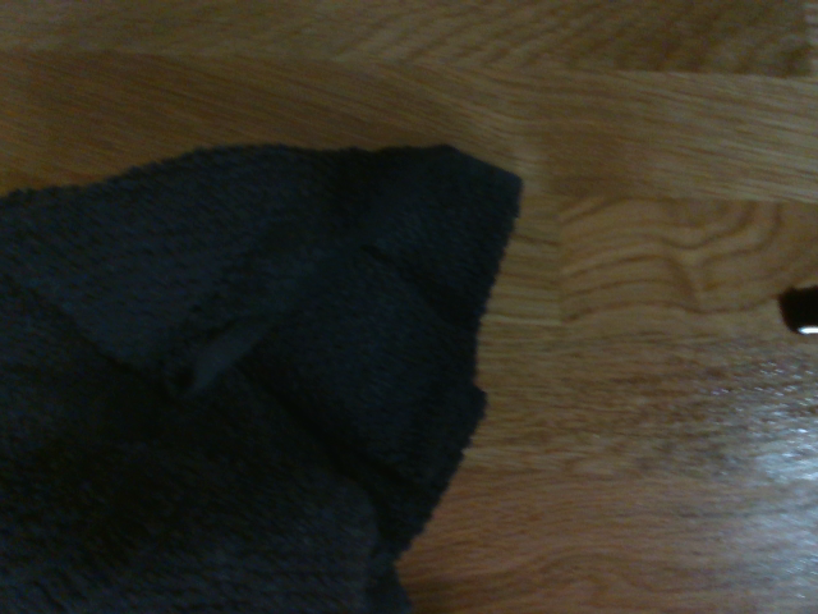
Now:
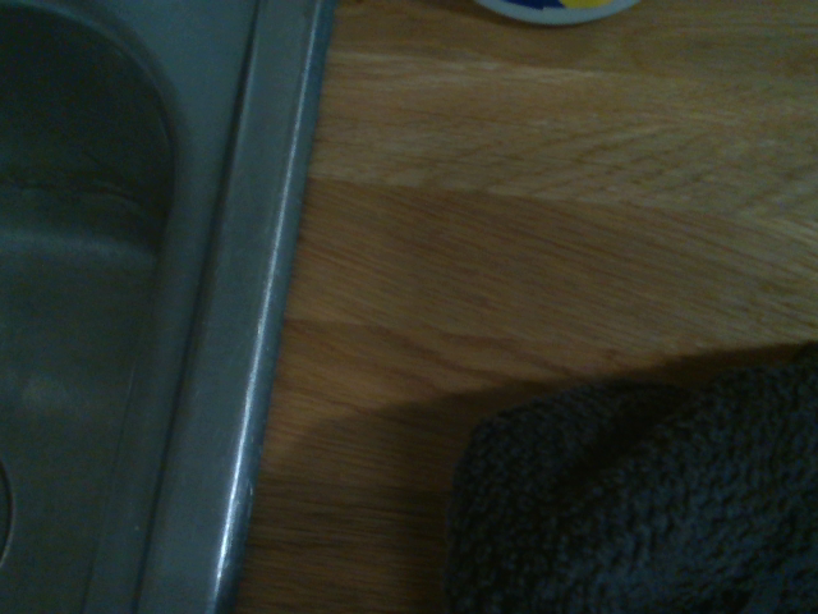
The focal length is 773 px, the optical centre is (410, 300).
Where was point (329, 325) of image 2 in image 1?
out of view
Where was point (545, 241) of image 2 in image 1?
[172, 93]
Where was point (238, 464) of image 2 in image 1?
out of view
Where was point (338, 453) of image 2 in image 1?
out of view
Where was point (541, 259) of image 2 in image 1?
[168, 109]
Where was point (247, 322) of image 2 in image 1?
out of view
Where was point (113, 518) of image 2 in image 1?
out of view
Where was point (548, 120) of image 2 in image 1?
out of view
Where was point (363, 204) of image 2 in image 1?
[16, 70]
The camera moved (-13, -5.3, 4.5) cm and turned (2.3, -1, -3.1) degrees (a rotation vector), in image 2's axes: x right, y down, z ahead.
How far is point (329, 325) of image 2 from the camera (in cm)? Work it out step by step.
Match in image 1: out of view, so can't triangulate
Estimated depth ≈ 25.8 cm
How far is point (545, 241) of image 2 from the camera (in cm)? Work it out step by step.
Match in image 1: (172, 93)
Lens distortion: small
Corrected for the turn = (172, 93) rotated by (-2.3, 1, 3.1) degrees = (200, 115)
Disparity in x = 200 − 545 = -345 px
Pixels from centre = 200 − 410 = -210 px
Depth = (focal length × move right − pixels from centre × move ahead) ÷ disparity = (773 × (-13) − (-210) × 4.5) ÷ (-345) = (-10049 − (-945)) ÷ (-345) = -9104 ÷ (-345) = 26.4 cm
